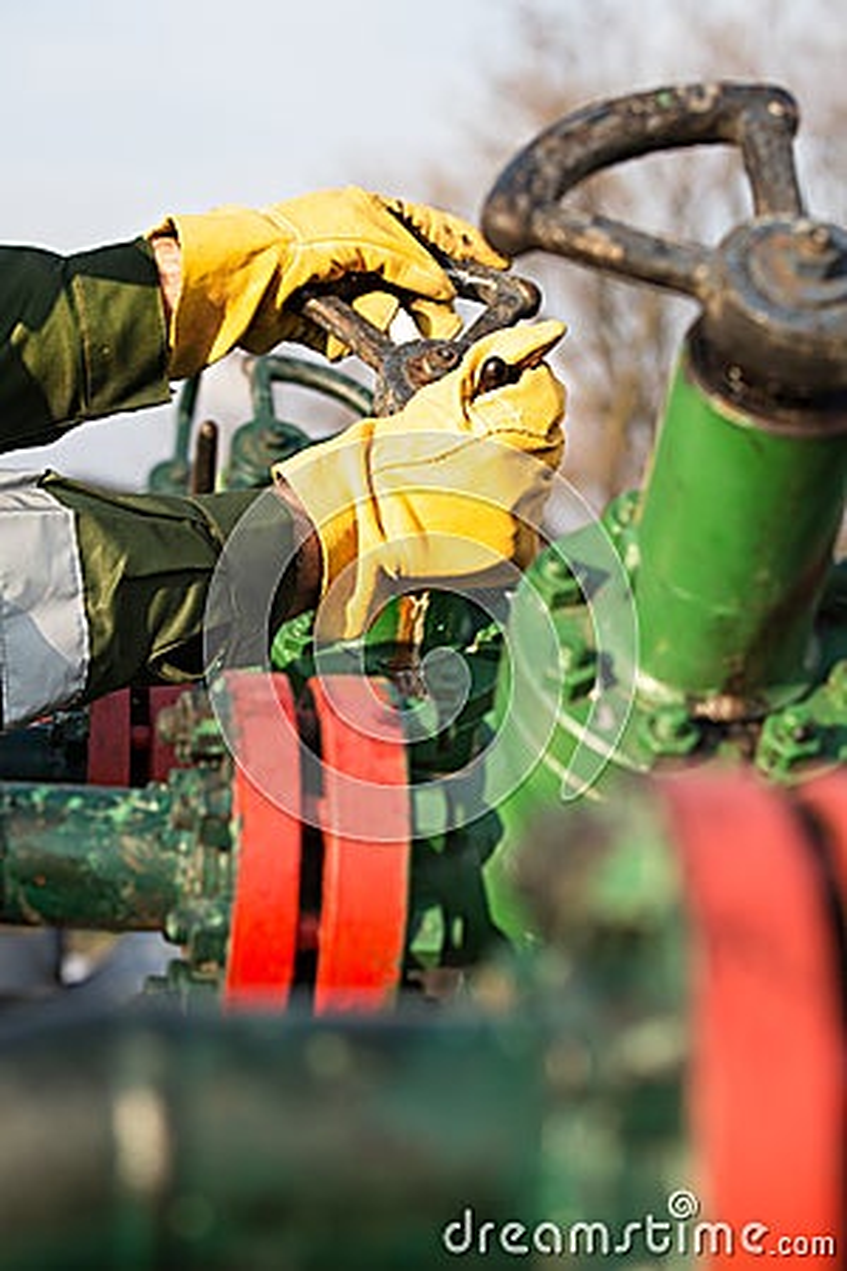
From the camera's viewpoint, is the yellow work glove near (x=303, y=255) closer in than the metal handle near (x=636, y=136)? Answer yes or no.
no
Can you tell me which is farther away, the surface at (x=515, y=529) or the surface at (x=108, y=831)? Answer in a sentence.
When the surface at (x=515, y=529) and the surface at (x=108, y=831) are compared by camera distance, the farther is the surface at (x=515, y=529).
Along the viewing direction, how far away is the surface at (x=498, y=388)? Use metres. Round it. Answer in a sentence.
The surface at (x=498, y=388) is at a depth of 1.8 meters.
